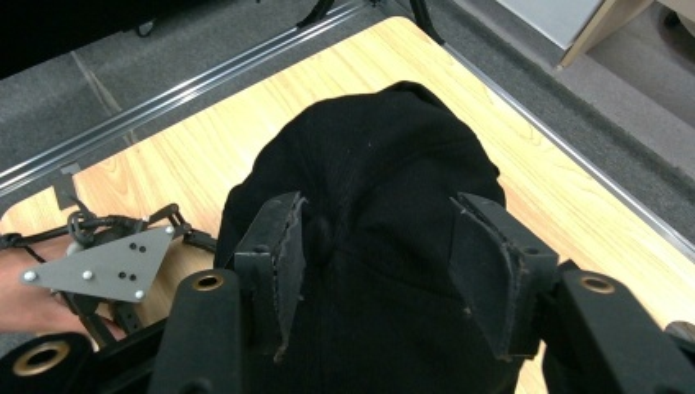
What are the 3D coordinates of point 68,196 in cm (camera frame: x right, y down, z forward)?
(-32.1, -0.1, 40.6)

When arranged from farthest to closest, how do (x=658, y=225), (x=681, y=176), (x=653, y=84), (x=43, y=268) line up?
1. (x=653, y=84)
2. (x=681, y=176)
3. (x=658, y=225)
4. (x=43, y=268)

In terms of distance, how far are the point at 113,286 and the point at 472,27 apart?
1.574m

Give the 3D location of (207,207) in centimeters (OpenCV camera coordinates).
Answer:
(-16.0, 1.3, 40.7)

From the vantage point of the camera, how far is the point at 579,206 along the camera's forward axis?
0.421 m

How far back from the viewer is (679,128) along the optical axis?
1.238 metres

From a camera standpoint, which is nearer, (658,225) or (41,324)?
(41,324)

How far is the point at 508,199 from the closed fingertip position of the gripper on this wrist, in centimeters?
36.0

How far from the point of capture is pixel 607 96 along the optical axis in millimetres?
1297

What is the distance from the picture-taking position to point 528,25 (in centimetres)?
135.4

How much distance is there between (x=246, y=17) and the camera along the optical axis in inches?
57.09

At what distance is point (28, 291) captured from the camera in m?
0.264

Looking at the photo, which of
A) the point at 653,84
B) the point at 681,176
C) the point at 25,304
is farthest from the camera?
the point at 653,84

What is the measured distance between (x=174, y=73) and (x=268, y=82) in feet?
3.324

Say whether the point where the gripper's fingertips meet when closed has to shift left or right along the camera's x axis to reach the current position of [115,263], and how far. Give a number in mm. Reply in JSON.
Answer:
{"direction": "left", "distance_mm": 170}

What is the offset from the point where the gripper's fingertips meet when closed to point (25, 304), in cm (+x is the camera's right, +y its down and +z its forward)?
(-24.8, 7.4, 15.1)

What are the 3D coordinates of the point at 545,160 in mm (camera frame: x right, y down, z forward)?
(251, -46, 449)

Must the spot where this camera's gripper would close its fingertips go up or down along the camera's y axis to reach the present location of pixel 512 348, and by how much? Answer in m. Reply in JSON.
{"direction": "down", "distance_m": 0.026}

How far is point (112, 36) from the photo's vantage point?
1.376 meters

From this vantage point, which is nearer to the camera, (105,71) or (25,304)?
(25,304)

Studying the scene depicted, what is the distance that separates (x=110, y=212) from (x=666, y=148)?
158.1 centimetres

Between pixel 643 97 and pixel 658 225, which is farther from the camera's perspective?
pixel 643 97

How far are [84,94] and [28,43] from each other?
0.644ft

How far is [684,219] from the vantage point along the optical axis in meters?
1.090

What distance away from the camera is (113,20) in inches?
48.94

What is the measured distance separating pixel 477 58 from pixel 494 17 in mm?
226

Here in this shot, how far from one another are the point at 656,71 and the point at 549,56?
16.26 inches
